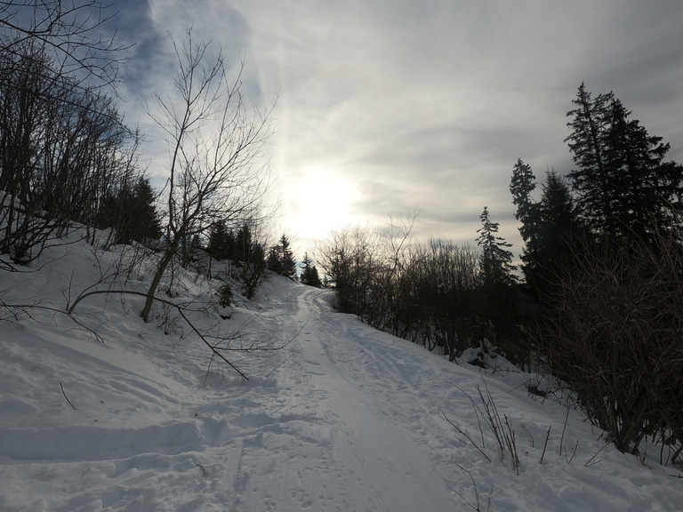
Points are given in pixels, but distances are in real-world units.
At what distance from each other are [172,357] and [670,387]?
26.5 feet

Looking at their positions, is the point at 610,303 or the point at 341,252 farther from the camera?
the point at 341,252

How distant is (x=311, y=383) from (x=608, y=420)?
488 centimetres

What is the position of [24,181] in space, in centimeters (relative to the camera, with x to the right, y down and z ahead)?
(-624, -146, 565)

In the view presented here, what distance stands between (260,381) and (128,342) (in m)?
2.77

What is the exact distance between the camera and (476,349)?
16.9m

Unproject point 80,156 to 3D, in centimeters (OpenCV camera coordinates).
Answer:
(-695, -264, 764)

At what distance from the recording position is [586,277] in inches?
214

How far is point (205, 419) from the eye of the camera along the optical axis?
411 centimetres

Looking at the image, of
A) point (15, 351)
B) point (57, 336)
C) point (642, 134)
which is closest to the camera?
point (15, 351)

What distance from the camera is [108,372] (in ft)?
14.1

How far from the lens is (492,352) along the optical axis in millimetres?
18562

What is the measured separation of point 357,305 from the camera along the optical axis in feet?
62.6

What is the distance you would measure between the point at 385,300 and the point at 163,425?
14.9 meters

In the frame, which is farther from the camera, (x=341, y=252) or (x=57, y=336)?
(x=341, y=252)

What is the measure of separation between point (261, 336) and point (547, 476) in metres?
9.05

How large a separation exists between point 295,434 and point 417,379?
3.74m

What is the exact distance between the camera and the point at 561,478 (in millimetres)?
2982

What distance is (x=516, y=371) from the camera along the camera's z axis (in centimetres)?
1468

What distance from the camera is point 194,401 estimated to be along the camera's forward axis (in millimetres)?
4695

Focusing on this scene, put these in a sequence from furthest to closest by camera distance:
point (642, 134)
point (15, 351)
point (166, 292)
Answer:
point (642, 134) → point (166, 292) → point (15, 351)

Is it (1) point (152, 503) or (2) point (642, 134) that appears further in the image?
(2) point (642, 134)

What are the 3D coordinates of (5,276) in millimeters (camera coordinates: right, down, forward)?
(-6124, 381, 5238)
